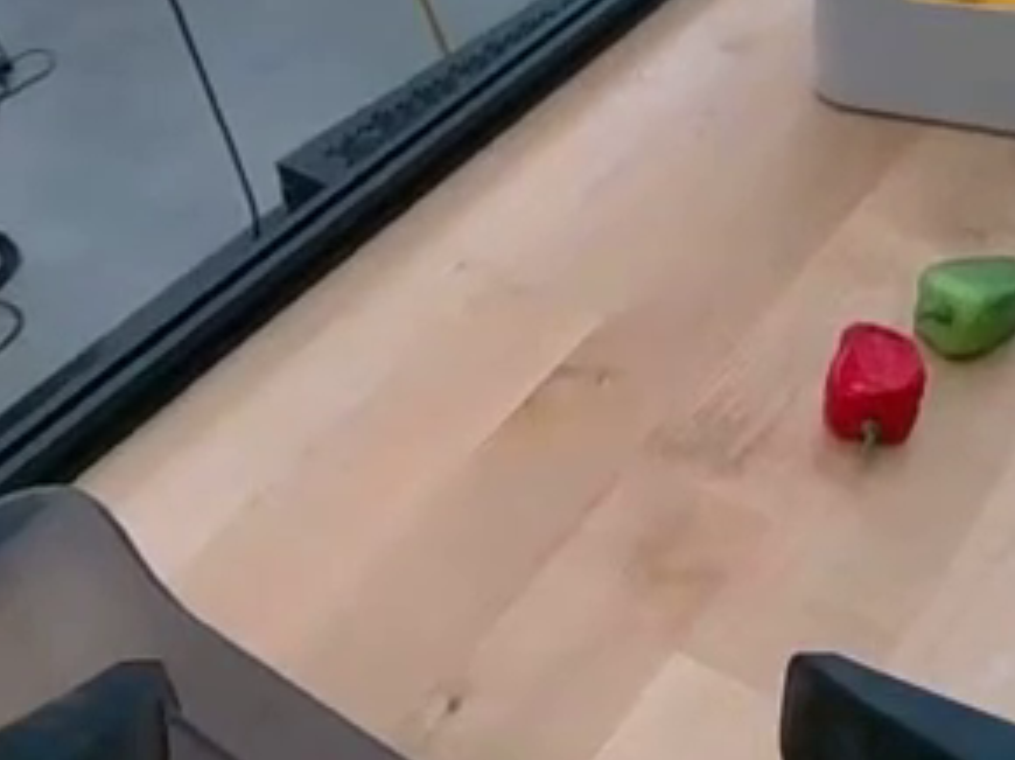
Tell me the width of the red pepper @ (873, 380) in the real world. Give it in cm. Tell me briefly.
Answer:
The red pepper @ (873, 380) measures 2.8 cm across.
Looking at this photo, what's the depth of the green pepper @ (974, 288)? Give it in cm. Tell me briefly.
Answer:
The green pepper @ (974, 288) has a depth from the camera of 35.6 cm.
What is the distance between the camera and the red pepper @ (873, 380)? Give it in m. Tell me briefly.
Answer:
The distance between the lens and the red pepper @ (873, 380) is 0.338 m.
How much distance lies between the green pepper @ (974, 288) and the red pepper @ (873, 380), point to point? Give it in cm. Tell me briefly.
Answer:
From the green pepper @ (974, 288) to the red pepper @ (873, 380) it is 5.4 cm.
